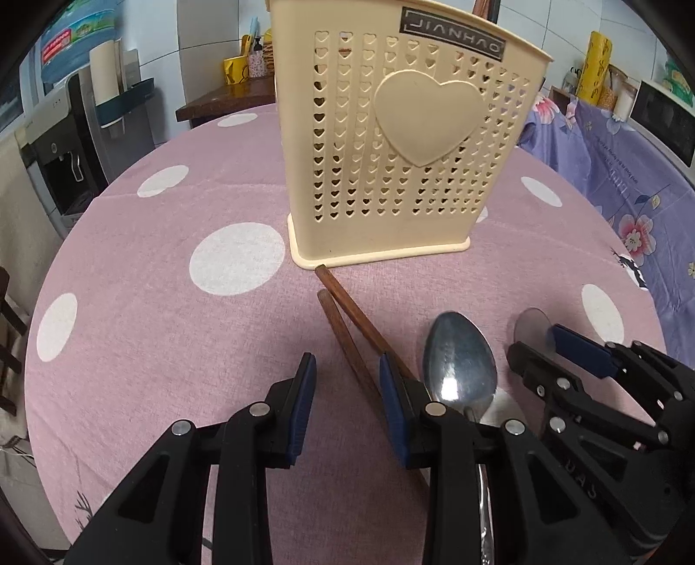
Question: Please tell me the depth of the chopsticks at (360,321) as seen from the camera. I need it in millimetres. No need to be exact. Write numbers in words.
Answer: one hundred forty millimetres

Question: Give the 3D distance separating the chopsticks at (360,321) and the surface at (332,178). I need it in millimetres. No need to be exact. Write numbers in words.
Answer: seventy-four millimetres

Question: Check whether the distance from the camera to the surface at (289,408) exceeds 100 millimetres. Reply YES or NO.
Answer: NO

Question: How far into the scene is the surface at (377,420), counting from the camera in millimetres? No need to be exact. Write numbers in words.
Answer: one hundred fourteen millimetres

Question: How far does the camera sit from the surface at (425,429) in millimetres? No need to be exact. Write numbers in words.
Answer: sixty-nine millimetres

